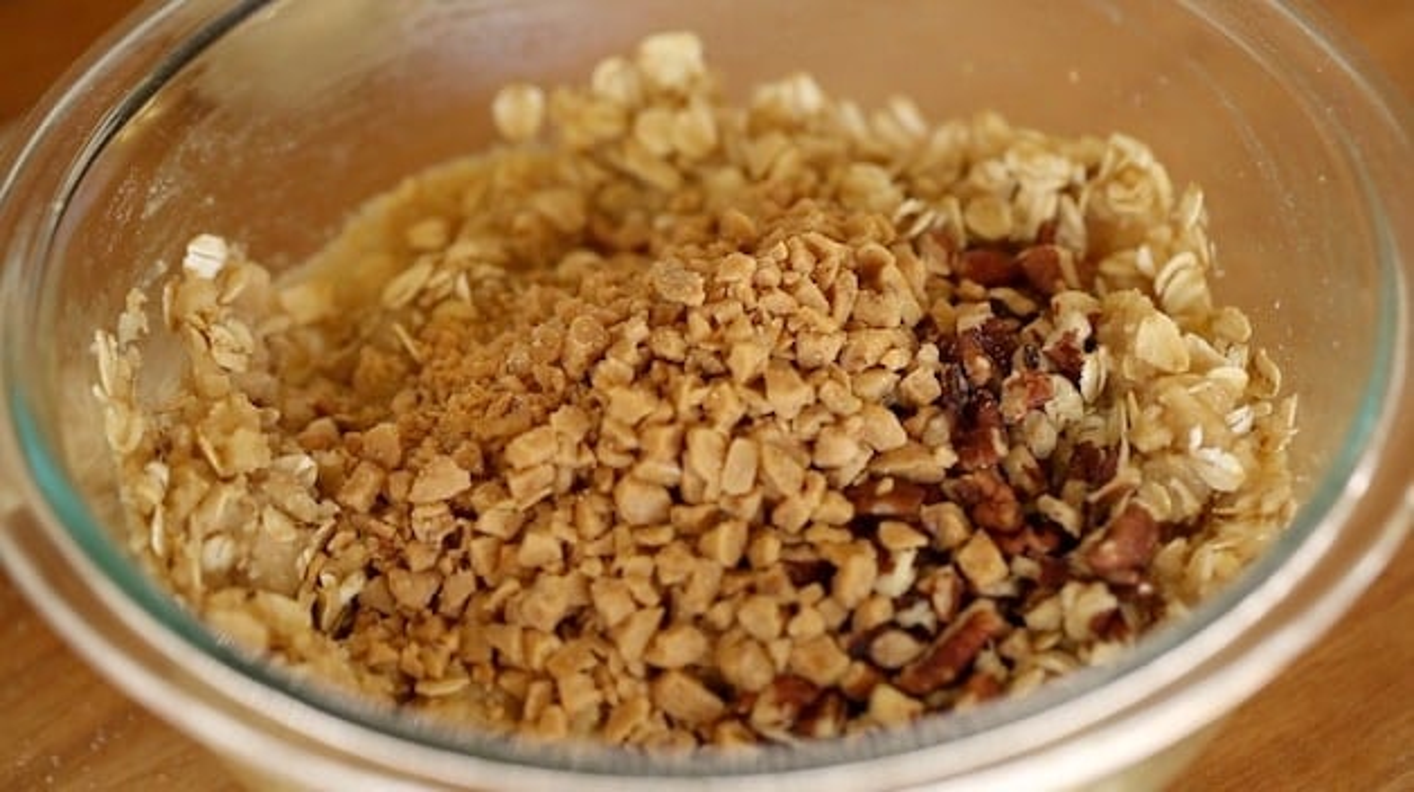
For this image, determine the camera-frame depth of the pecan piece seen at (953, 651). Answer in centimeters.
Roughly 36.7 centimeters.

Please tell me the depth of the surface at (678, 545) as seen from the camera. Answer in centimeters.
Around 37.7 centimeters.

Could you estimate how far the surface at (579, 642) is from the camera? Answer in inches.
14.8 inches.

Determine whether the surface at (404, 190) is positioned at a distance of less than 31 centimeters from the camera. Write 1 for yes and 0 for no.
0

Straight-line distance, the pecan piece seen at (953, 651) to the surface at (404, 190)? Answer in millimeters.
Just about 165 millimeters.

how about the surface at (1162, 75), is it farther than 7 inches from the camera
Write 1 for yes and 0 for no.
1

